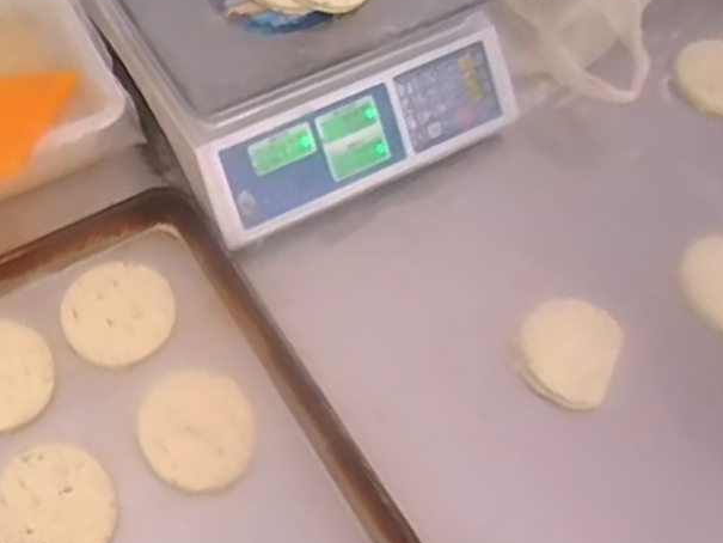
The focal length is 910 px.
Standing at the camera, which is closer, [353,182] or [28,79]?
[28,79]

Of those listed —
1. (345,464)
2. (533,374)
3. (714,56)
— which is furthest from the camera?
(714,56)

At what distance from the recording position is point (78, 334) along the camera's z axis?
0.745m

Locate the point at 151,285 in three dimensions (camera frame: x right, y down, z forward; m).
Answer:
(-0.183, 0.013, 0.773)

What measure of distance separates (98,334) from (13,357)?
0.072 m

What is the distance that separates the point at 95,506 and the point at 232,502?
4.29 inches

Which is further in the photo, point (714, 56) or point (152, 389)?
point (714, 56)

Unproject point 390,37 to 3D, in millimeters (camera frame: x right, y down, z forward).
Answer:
(24, -217, 845)

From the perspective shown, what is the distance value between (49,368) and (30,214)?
0.224 m

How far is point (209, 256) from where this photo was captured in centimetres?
78.7

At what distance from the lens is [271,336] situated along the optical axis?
76.0cm

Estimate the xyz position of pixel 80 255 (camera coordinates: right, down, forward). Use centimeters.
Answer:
(-24.7, -1.3, 77.2)

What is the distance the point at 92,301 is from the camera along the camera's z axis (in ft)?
2.486

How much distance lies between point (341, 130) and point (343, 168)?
3.4 cm

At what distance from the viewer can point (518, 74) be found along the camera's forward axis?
972 mm

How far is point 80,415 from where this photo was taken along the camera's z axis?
0.724 metres

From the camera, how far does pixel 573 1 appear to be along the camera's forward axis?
95.2 cm

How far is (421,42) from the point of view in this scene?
861 mm

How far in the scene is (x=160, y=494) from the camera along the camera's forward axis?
0.720 metres

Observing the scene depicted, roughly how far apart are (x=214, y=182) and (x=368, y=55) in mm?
189

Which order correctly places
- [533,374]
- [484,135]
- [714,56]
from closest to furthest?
[533,374], [484,135], [714,56]

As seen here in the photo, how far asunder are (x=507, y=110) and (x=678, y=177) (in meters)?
0.180
